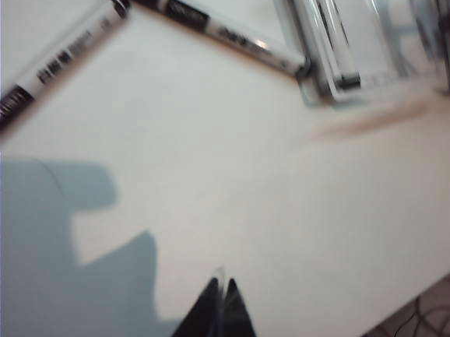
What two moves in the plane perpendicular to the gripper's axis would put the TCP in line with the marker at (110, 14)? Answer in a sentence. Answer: Move 7.8 cm left and 4.9 cm up.
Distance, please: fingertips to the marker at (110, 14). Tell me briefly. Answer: 18.2 cm in a straight line.
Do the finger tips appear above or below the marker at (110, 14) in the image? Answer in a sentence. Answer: In the image, the finger tips are below the marker at (110, 14).
